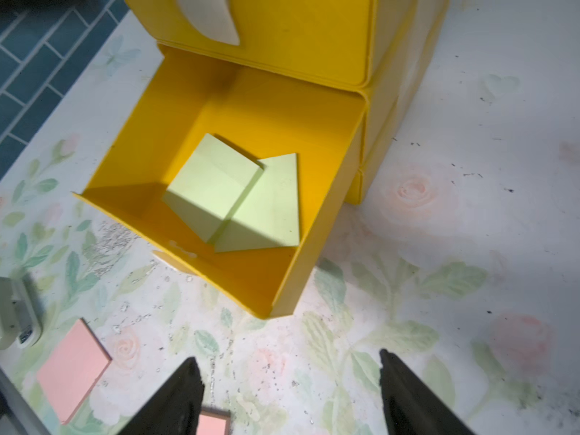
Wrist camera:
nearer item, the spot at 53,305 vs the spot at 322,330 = spot at 322,330
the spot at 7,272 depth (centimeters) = 36.7
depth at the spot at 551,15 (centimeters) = 30.9
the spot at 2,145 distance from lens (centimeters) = 49.3
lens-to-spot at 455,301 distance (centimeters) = 22.5
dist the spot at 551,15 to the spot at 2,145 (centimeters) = 92.8
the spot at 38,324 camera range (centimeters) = 31.5
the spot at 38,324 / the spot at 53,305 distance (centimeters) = 2.6
